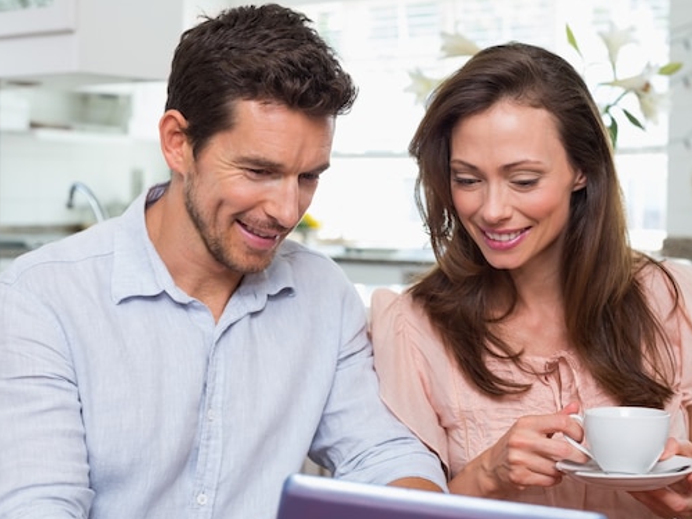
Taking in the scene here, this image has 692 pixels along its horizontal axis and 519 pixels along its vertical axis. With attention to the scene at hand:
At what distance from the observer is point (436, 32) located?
6.36 metres

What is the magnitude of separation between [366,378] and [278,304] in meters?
0.18

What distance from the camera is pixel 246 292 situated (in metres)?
1.60

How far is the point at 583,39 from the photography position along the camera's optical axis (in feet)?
19.4

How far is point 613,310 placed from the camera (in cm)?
175

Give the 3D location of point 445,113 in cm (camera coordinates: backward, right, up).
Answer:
(-169, 15, 23)

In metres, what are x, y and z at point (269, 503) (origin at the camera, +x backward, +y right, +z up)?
(-1.55, -0.11, -0.34)

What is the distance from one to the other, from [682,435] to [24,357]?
1001 millimetres

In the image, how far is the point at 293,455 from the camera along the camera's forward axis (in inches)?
62.3

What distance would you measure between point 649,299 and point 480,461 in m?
0.45

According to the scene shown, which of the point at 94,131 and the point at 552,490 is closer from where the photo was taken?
the point at 552,490

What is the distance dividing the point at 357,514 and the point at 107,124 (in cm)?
582

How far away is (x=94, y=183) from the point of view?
21.3ft

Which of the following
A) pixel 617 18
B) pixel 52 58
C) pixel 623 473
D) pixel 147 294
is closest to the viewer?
pixel 623 473

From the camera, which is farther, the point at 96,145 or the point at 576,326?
the point at 96,145

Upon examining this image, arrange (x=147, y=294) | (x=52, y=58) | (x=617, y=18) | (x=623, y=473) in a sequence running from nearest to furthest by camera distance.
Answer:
(x=623, y=473)
(x=147, y=294)
(x=52, y=58)
(x=617, y=18)

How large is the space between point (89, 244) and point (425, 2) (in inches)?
200

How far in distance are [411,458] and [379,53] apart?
17.3ft

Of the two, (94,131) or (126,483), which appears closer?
(126,483)

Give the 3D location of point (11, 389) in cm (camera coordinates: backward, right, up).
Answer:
(-136, -41, -16)

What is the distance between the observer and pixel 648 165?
566 centimetres

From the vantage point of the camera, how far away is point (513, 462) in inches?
55.2

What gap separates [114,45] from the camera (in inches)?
126
